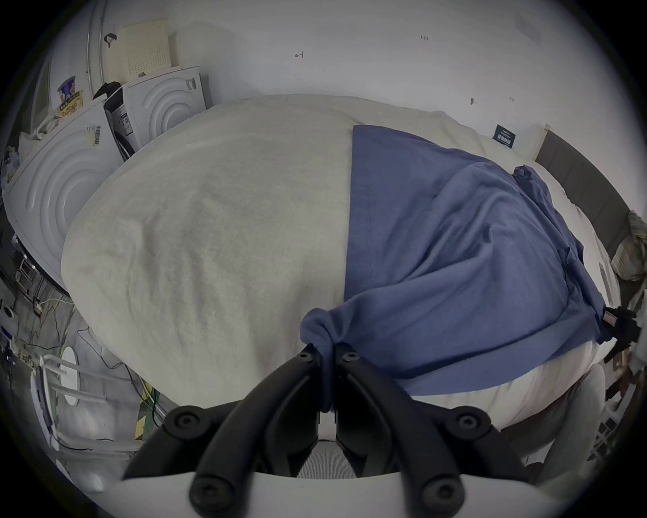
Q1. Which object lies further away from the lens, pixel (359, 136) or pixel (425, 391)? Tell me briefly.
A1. Of pixel (359, 136) and pixel (425, 391), the more remote from the camera is pixel (359, 136).

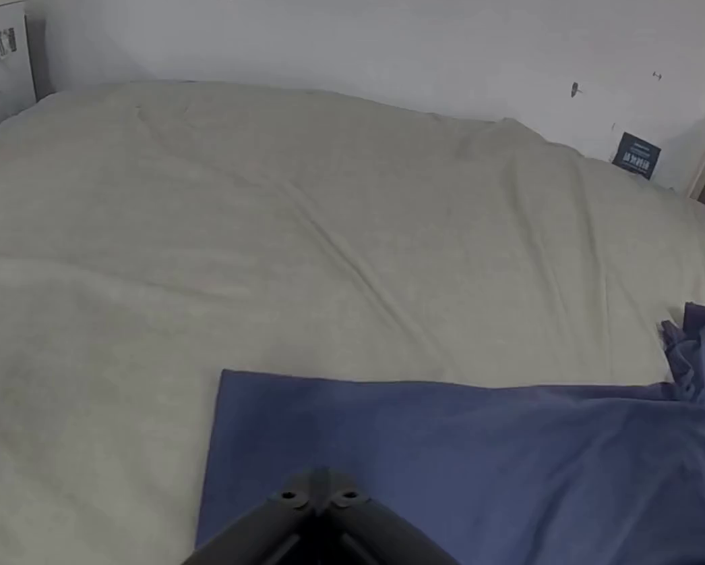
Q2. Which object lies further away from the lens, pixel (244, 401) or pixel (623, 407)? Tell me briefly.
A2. Of pixel (244, 401) and pixel (623, 407), the more remote from the camera is pixel (623, 407).

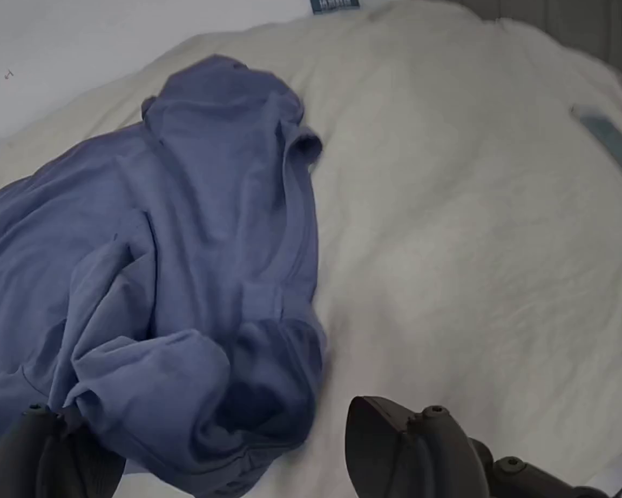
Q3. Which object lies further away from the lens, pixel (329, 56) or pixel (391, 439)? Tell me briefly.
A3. Of pixel (329, 56) and pixel (391, 439), the more remote from the camera is pixel (329, 56).

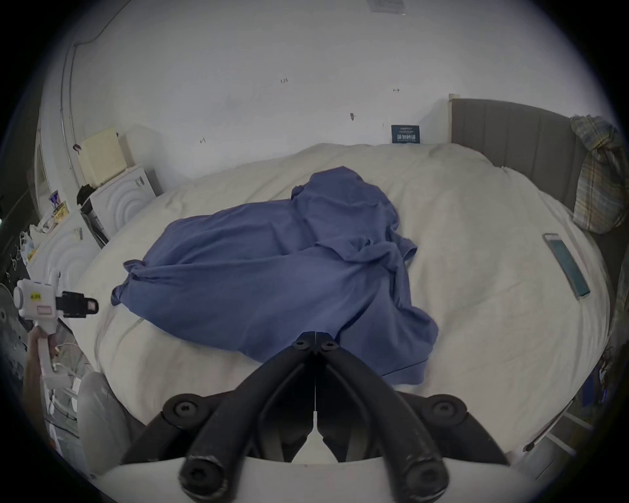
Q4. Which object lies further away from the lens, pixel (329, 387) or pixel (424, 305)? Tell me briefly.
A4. Of pixel (329, 387) and pixel (424, 305), the more remote from the camera is pixel (424, 305).

